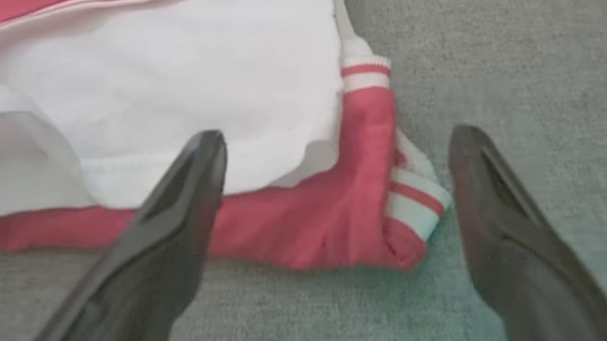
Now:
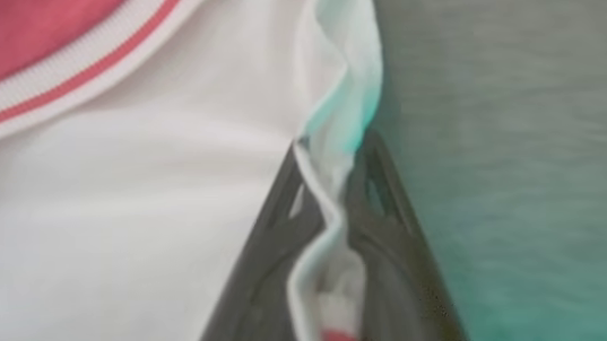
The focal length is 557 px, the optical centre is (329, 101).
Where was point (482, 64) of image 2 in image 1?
[530, 22]
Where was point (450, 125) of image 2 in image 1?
[509, 48]
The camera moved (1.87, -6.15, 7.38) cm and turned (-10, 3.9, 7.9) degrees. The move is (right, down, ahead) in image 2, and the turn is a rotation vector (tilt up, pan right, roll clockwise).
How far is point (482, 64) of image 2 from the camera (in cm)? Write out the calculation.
Same point in image 1: (530, 22)
Lens distortion: small
With the camera's turn undone = (530, 22) rotated by (10, -3.9, -7.9) degrees = (476, -103)
Parallax in y = -103 − 64 = -167 px
Pixels from centre = -103 − 101 = -204 px
Depth = (focal length × move down − pixels from centre × move ahead) / parallax = (557 × (-6.15) − (-204) × 7.38) / (-167) = (-3425.55 − (-1505.52)) / (-167) = -1920.03 / (-167) = 11.5 cm
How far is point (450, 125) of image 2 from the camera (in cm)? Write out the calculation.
Same point in image 1: (509, 48)
Lens distortion: small
With the camera's turn undone = (509, 48) rotated by (10, -3.9, -7.9) degrees = (458, -73)
Parallax in y = -73 − 125 = -198 px
Pixels from centre = -73 − 101 = -174 px
Depth = (focal length × move down − pixels from centre × move ahead) / parallax = (557 × (-6.15) − (-174) × 7.38) / (-198) = (-3425.55 − (-1284.12)) / (-198) = -2141.43 / (-198) = 10.8 cm
